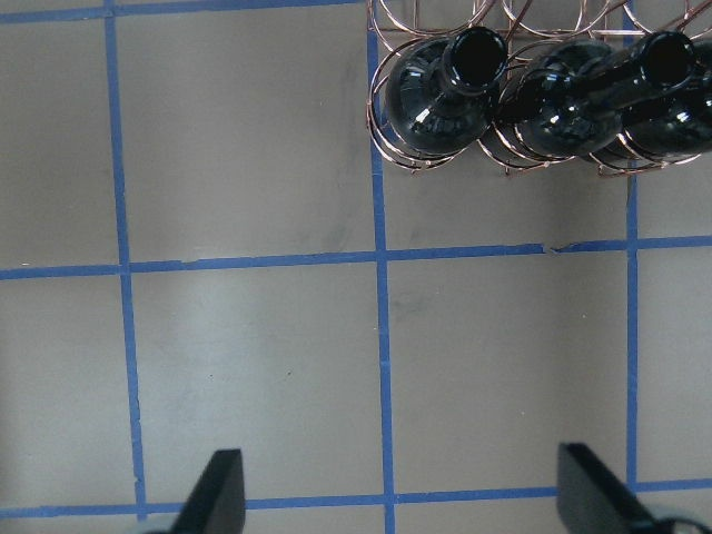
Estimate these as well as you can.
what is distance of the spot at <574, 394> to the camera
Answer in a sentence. The camera is separated from the spot at <574, 394> by 49.7 cm.
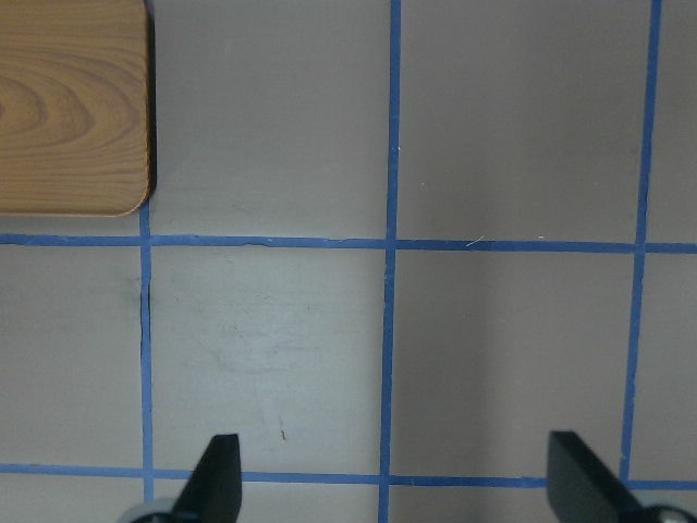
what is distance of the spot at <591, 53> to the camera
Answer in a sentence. The camera is separated from the spot at <591, 53> by 47.4 cm.
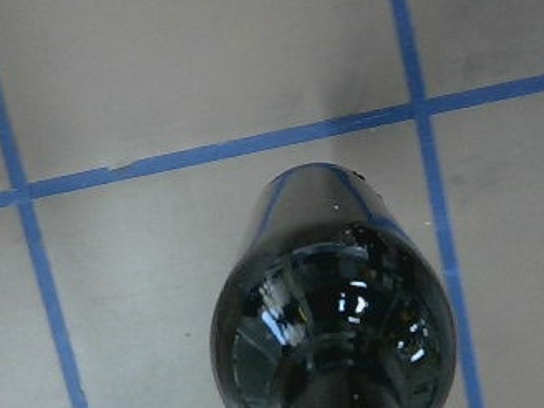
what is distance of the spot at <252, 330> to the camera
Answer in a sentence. The camera is separated from the spot at <252, 330> by 21.2 cm.
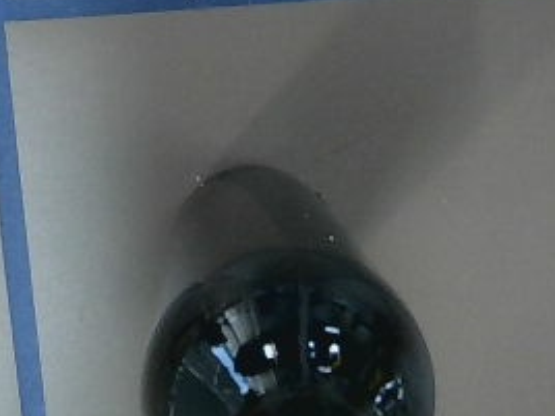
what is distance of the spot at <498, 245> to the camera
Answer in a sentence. The camera is separated from the spot at <498, 245> by 38.9 cm.
